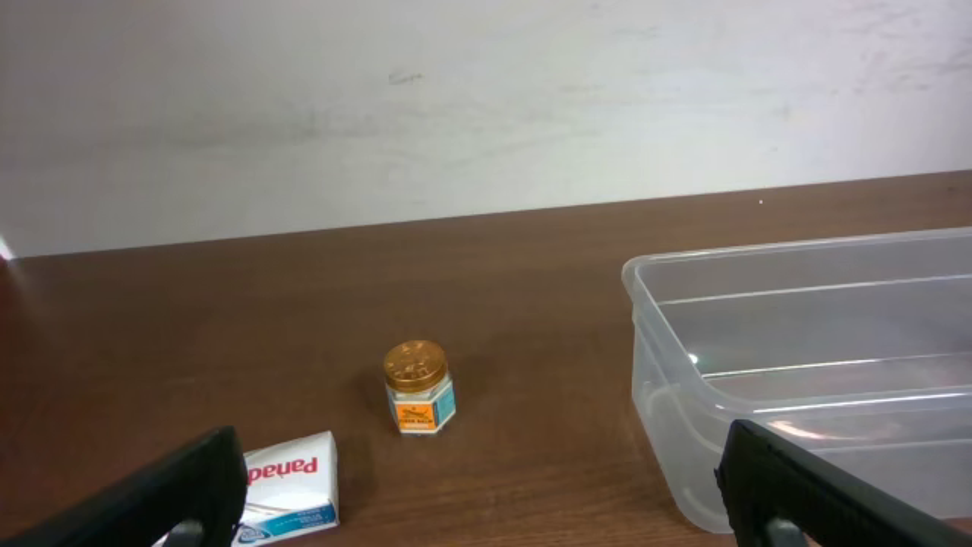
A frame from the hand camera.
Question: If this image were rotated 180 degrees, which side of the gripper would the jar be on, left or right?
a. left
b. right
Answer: b

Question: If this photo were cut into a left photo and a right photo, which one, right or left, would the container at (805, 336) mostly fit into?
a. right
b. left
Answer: a

